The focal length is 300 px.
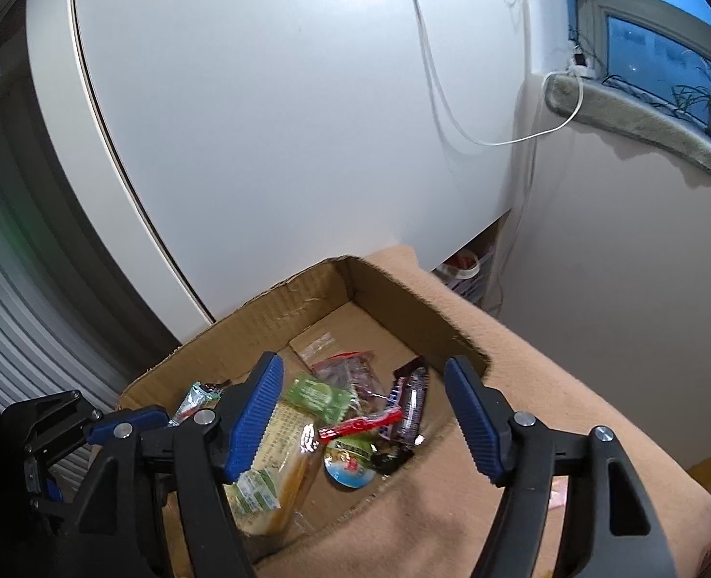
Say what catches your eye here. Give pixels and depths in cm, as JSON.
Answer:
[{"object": "round jelly cup", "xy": [349, 465], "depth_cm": 17.1}, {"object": "open cardboard box", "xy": [407, 305], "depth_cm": 22.8}, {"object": "green packet", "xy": [320, 397], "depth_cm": 18.8}]

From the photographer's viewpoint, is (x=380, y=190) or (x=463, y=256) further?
(x=463, y=256)

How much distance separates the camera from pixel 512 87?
1.236 ft

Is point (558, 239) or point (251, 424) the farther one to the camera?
point (558, 239)

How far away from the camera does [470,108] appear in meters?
0.346

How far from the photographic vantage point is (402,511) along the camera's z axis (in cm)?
16.3

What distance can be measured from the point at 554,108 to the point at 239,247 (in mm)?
554

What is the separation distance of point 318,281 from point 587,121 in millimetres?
531

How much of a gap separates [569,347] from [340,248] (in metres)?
0.685

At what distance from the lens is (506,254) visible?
69.1 cm

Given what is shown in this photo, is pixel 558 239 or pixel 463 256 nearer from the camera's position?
pixel 558 239

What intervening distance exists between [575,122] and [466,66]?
0.842ft

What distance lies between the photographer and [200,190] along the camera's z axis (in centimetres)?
20.7

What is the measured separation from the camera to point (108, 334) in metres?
0.310

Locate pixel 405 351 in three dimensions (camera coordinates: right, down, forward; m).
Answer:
(0.043, 0.054, 0.252)

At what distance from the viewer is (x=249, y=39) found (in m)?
0.158

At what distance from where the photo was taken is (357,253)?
0.366 metres

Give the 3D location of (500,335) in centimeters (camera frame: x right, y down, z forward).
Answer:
(13.2, 4.3, 24.7)
